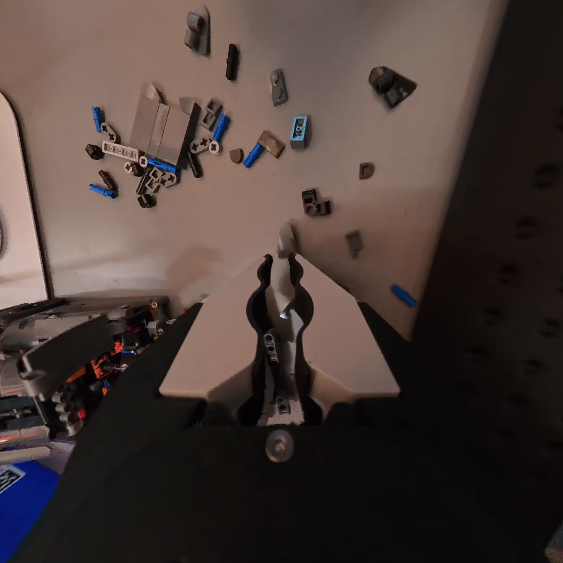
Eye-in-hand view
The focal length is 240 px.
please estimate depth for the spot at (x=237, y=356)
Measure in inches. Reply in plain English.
The distance between the lens and the spot at (x=237, y=356) is 3 inches.
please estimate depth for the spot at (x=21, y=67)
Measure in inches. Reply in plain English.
The distance between the lens and the spot at (x=21, y=67) is 7 inches.
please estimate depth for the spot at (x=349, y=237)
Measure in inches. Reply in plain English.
The distance between the lens and the spot at (x=349, y=237) is 6 inches.
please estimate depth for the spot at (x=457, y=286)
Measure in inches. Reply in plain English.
The distance between the lens and the spot at (x=457, y=286) is 5 inches.
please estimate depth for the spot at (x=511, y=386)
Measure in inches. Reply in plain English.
The distance between the lens and the spot at (x=511, y=386) is 5 inches.
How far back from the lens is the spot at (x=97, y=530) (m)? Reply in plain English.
The z-distance from the camera to the spot at (x=97, y=530) is 0.04 metres.
